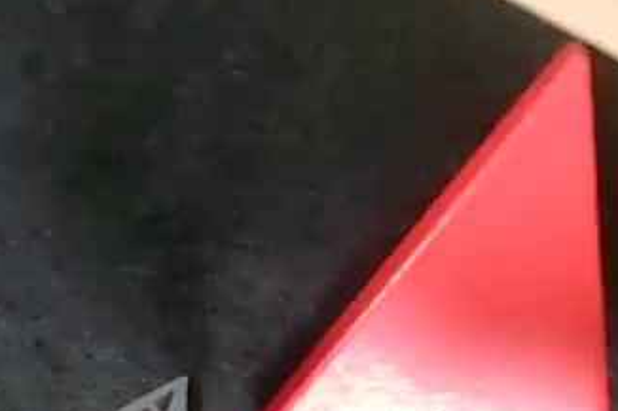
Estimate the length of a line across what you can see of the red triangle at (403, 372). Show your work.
Physical span ≈ 4.3 cm
Edge pixels: (291, 378), (605, 362)
Apparent span = √((605 − 291)² + (378 − 362)²) = 314 px
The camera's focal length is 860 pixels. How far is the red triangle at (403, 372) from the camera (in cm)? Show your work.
Distance = focal length × physical span ÷ apparent span = 860 × 4.3 ÷ 314 = 11.8 cm
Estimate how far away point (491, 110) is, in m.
0.113
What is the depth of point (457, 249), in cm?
11.4
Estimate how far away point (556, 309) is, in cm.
11.5
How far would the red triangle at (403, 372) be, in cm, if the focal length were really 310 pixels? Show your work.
Distance = focal length × physical span ÷ apparent span = 310 × 4.3 ÷ 314 = 4.2 cm
